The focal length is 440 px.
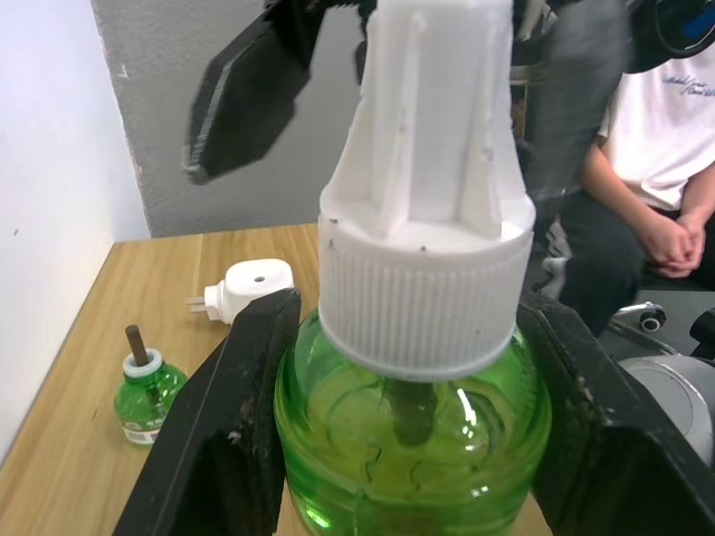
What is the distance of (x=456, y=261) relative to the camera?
0.172 feet

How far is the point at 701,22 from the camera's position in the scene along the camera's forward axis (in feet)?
0.678

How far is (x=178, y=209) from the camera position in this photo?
67.5cm

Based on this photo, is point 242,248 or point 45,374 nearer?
point 45,374

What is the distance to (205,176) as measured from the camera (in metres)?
0.100

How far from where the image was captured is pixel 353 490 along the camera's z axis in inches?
2.42

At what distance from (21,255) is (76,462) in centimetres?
14.9

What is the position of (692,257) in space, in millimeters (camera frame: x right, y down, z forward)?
(699, -13, 890)

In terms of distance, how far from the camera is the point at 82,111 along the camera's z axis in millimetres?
462

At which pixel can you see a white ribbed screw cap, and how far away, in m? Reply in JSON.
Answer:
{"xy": [419, 280], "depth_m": 0.053}

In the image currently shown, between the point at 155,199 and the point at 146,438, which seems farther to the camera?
the point at 155,199

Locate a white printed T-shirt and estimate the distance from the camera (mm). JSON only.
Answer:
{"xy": [670, 124], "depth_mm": 914}

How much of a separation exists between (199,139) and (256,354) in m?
0.057

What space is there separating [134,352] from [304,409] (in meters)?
0.224

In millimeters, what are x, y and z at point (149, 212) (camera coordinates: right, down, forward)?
(-308, -77, 662)

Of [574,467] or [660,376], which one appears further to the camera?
[660,376]

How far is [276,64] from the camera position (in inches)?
4.89

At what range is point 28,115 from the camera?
0.346 m

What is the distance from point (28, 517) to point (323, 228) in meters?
0.266
